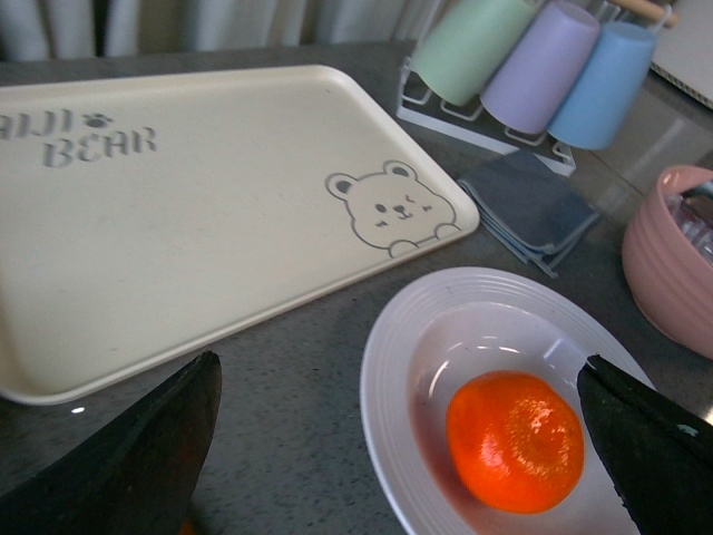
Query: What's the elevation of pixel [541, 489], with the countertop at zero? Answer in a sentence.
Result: Its height is 5.0 cm.
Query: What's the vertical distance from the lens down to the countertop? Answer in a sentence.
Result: The camera is at 24.8 cm.
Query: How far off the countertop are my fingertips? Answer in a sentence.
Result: The drop is 16.2 cm.
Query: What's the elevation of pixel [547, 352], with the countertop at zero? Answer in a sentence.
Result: It's 1.7 cm up.
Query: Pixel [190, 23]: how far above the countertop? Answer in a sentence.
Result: Its height is 2.2 cm.
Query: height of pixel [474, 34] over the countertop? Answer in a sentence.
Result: Its height is 11.1 cm.
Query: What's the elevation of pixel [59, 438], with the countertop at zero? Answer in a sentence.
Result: Its height is 0.0 cm.
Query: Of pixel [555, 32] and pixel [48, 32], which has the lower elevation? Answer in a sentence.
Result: It's pixel [48, 32].
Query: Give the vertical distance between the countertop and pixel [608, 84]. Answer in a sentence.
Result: Its height is 11.2 cm.
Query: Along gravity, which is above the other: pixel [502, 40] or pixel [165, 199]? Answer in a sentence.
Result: It's pixel [502, 40].
